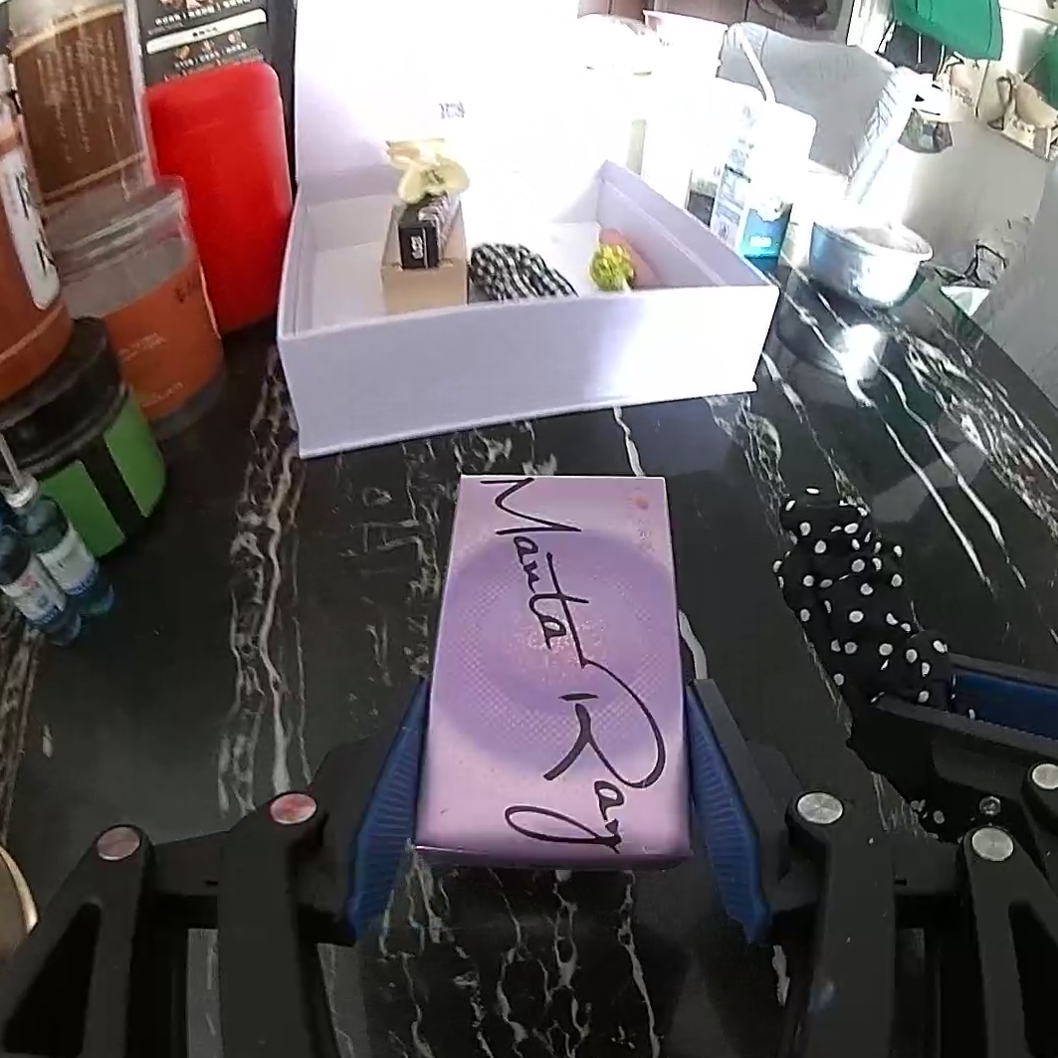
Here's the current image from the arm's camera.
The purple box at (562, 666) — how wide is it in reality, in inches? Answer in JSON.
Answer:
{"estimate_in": 1.9}
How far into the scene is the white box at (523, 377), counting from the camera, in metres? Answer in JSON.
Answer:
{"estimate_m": 0.254}
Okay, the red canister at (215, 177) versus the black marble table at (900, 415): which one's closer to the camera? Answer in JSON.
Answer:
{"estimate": "red canister"}
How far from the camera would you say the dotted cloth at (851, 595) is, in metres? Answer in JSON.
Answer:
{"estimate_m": 0.130}
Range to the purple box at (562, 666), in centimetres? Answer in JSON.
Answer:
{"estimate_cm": 11.7}
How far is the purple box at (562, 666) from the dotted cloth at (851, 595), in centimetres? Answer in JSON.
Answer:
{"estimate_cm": 7.0}
